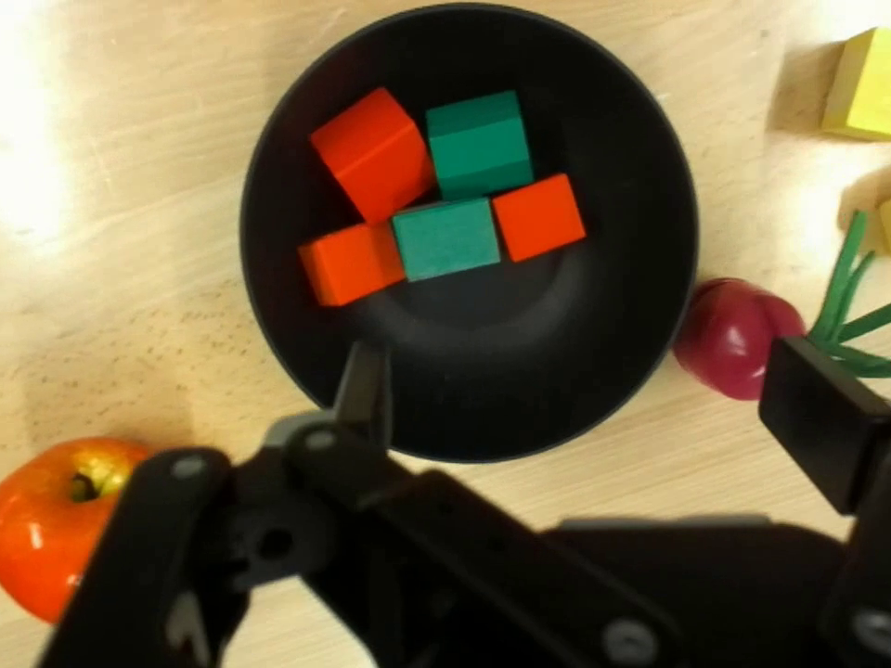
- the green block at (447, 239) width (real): 0.03 m.
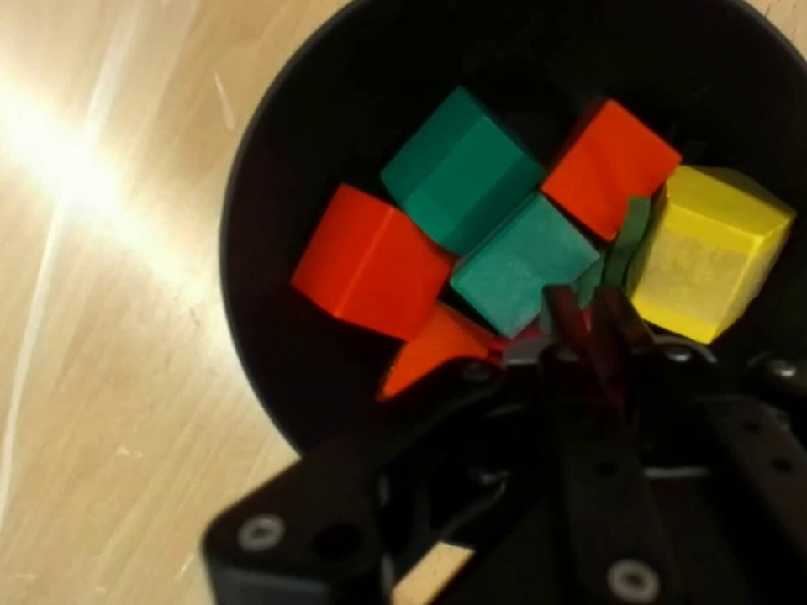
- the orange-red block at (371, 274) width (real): 0.04 m.
